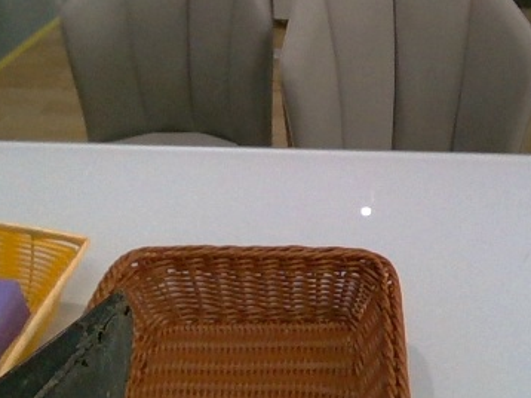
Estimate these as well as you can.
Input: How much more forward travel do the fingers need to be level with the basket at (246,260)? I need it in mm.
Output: I'd say 341mm.
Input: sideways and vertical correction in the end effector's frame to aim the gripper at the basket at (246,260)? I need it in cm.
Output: You'd move 8.1cm to the left and 25.1cm down.
